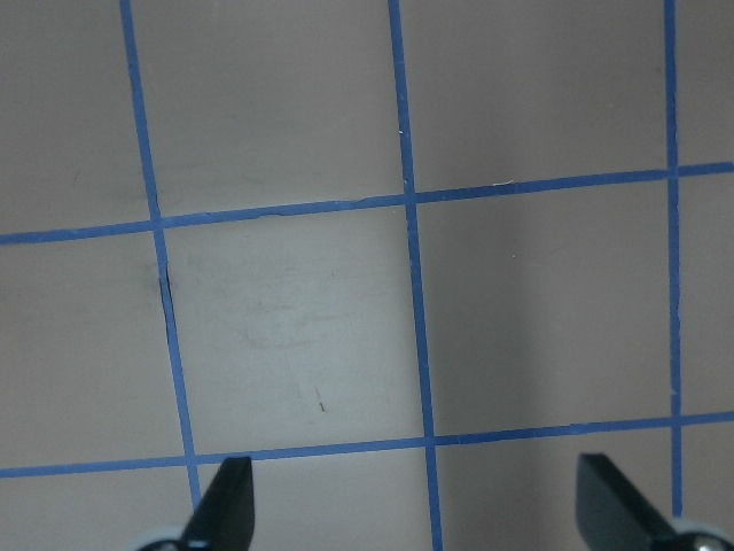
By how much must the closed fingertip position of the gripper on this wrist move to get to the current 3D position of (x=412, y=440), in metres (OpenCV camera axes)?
(0.028, 0.105, 0.363)

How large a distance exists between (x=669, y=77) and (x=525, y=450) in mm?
370

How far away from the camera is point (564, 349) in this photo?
19.96 inches

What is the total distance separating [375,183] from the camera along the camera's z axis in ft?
1.61

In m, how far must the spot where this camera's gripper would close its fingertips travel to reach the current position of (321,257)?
0.35

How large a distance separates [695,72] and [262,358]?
1.561 ft

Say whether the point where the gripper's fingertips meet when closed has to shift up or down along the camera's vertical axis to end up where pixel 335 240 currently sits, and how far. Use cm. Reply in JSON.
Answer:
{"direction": "up", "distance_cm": 9.0}

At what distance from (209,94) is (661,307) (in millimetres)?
464

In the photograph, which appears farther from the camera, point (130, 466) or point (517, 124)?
point (130, 466)

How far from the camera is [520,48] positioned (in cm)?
47.1

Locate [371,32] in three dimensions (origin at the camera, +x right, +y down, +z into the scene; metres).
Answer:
(-0.001, -0.215, 0.473)

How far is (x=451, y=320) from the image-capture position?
0.51 metres

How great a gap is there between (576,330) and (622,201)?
12.6 cm

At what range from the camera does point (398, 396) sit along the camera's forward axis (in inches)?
20.38

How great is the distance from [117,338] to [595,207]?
472 millimetres

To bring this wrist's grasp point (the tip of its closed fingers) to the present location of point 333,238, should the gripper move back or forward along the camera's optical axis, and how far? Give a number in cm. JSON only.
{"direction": "forward", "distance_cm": 33.8}

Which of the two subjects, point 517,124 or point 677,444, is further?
point 677,444

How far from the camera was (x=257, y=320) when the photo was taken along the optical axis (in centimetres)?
51.1

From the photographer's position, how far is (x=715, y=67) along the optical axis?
46.9cm

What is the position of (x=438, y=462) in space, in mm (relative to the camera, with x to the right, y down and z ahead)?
(66, 186, 526)

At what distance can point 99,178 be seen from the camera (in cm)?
49.7

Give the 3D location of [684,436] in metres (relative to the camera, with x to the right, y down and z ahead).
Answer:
(0.304, 0.158, 0.515)

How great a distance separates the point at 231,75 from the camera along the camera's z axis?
481 millimetres

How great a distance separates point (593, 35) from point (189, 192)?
39.1cm
